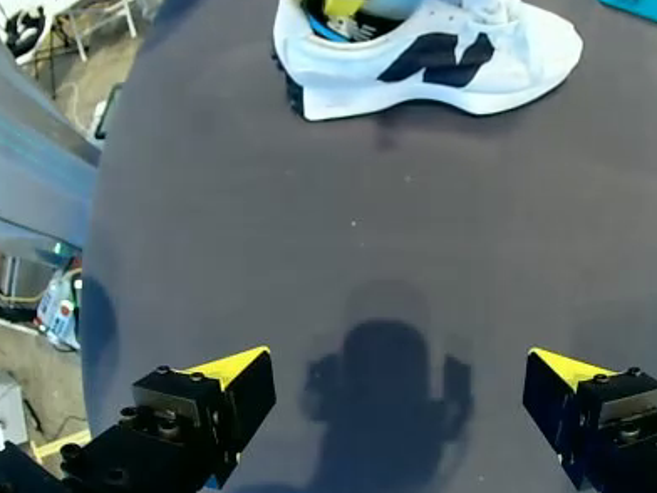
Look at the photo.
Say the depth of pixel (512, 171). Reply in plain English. I'd estimate 10.7 inches.
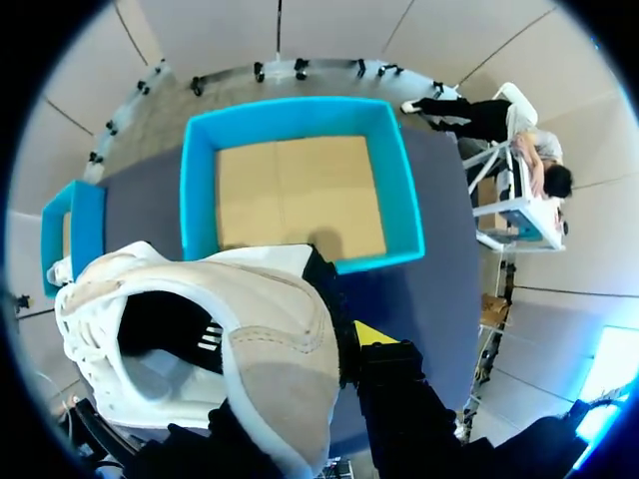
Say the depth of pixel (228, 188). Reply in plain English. I'd estimate 15.5 inches.
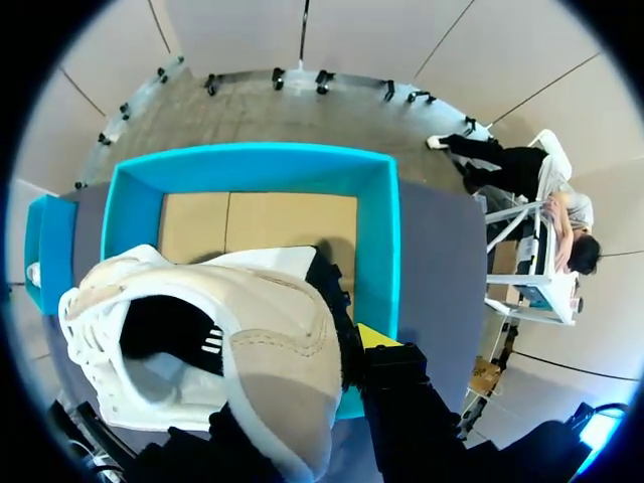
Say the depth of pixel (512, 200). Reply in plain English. I'd estimate 56.6 inches.
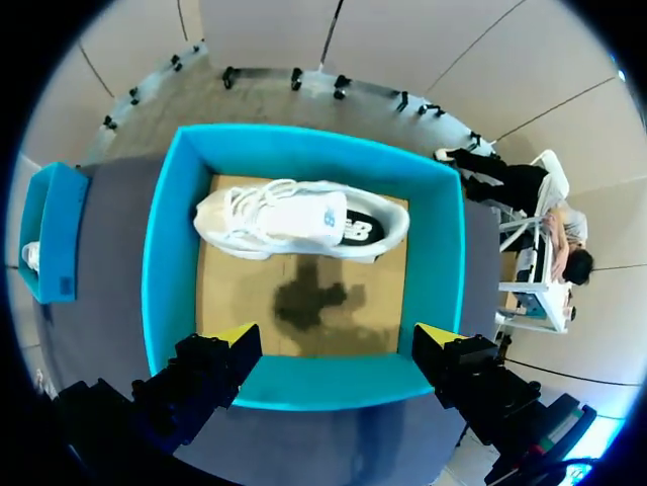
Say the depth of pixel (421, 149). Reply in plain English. I'd estimate 53.9 inches.
